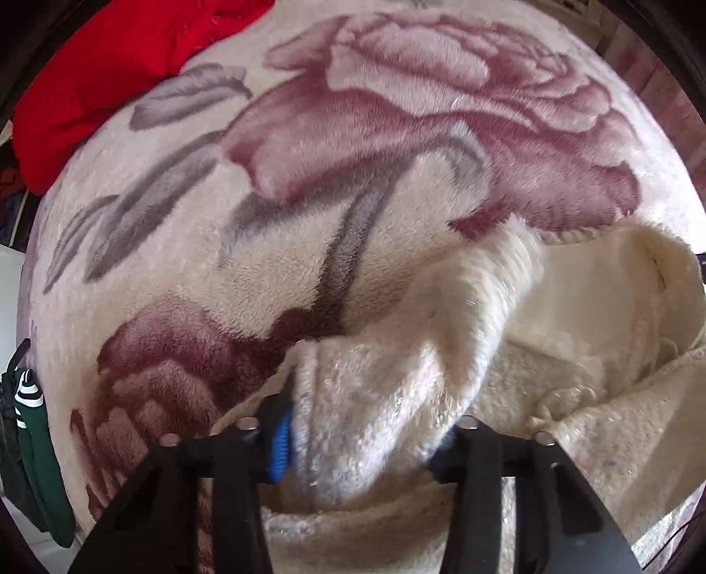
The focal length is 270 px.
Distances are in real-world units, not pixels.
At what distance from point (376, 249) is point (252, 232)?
7.7 cm

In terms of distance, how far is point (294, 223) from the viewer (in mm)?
157

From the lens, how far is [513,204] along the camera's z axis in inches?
5.71

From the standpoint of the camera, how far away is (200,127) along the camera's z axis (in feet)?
0.62

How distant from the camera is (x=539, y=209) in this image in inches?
5.60

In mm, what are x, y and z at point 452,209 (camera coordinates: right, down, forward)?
(61, -54, 148)

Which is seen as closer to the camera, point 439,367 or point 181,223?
point 439,367

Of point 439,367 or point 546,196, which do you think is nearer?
point 439,367

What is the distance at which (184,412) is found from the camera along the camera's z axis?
0.14 meters

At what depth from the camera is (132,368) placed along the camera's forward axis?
5.62 inches

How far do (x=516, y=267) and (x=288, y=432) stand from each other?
12.5 centimetres

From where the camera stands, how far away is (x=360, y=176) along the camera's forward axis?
0.16 meters

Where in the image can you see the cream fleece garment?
(587, 318)

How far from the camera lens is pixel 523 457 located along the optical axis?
6.2 centimetres

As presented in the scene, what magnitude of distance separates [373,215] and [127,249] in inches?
7.71

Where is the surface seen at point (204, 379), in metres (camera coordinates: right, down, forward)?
(-0.088, 0.048, 0.142)

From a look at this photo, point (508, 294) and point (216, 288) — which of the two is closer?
point (508, 294)

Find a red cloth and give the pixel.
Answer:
[110, 74]

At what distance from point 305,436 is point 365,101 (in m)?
0.22
